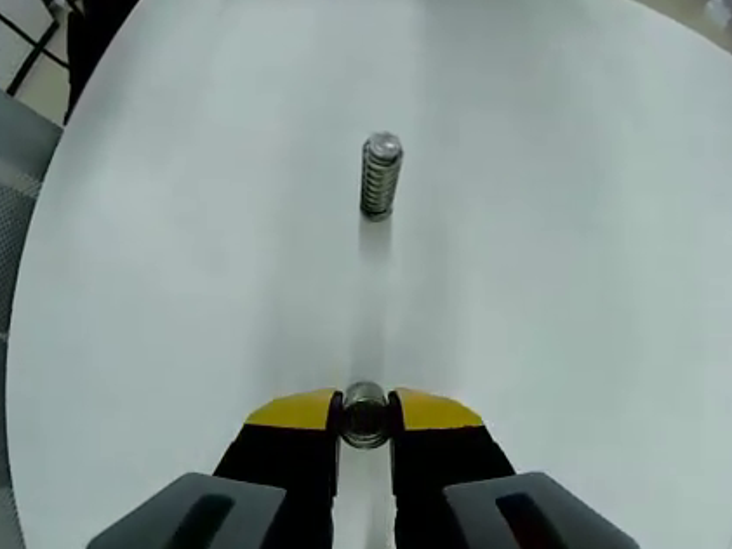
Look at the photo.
Could you estimate how far the surface at (120, 131) is from the camera? No need to be exact.
195 mm
which is nearer, the surface at (157, 242) or the surface at (200, 6)
the surface at (157, 242)
Given 100 mm, is the surface at (578, 179) nearer the camera than that?
no
Looking at this photo, is the surface at (475, 11) farther from the camera than the surface at (120, 257)?
yes
